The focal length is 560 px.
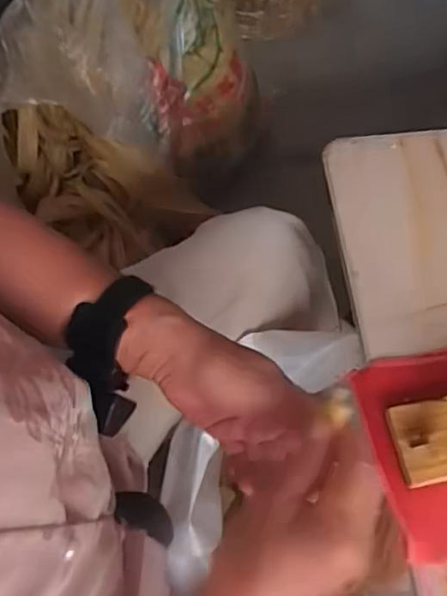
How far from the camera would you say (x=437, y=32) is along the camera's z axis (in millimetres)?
1540

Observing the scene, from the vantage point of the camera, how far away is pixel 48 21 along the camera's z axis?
752 mm

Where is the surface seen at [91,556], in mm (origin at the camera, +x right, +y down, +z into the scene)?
(-70, 139, 300)

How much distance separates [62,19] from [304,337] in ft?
1.819

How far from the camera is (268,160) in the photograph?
48.65 inches

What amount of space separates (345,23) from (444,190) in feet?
2.781

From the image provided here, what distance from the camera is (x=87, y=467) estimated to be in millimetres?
331

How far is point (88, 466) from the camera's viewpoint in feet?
1.097

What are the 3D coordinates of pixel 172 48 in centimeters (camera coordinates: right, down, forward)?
(-7.3, -37.4, 86.4)

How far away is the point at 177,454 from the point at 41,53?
0.545 metres

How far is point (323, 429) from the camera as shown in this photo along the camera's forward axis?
312 millimetres

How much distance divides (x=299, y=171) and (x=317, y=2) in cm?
36.0

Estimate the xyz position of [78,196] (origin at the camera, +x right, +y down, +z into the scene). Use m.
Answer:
(-0.216, -0.151, 0.869)

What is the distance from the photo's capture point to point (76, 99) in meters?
0.734

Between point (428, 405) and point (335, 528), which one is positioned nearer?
point (335, 528)

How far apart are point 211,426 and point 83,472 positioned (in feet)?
0.352

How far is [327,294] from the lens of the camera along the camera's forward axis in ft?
2.325

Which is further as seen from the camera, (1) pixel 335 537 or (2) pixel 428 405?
(2) pixel 428 405

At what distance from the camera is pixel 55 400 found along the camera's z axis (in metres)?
0.298

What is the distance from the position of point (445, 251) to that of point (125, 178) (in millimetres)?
511
